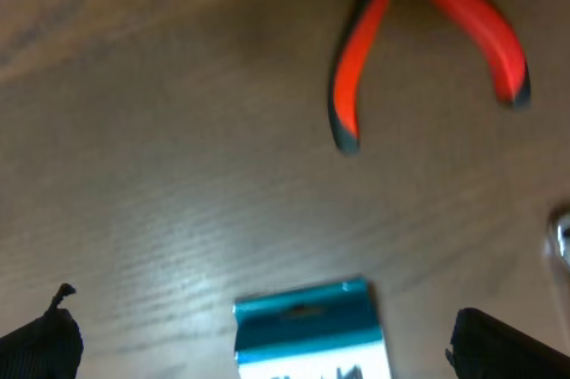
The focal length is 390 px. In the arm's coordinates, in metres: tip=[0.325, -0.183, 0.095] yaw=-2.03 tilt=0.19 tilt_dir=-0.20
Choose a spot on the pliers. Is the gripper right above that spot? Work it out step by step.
Pliers: at (464, 5)
Spot straight below the gripper: (273, 215)
Gap right in the image ≈ 0.076 m
Gap up in the image ≈ 0.094 m
Image right, in the arm's axes = (cos(yaw), sin(yaw)) = (cos(-2.03), sin(-2.03)) = (-0.443, -0.896)
Image up, in the arm's axes = (-sin(yaw), cos(yaw)) = (0.896, -0.443)
Move = gap right × image right + gap up × image up = 0.076 × (-0.443, -0.896) + 0.094 × (0.896, -0.443) = (0.051, -0.110) m
Goal = tip + move = (0.325, -0.183) + (0.051, -0.110) = (0.376, -0.293) m
Length of the move = √(0.051² + (-0.110)²) = 0.121 m
Lined up (within 0.02 m)? 0.121 ≥ 0.02, so no
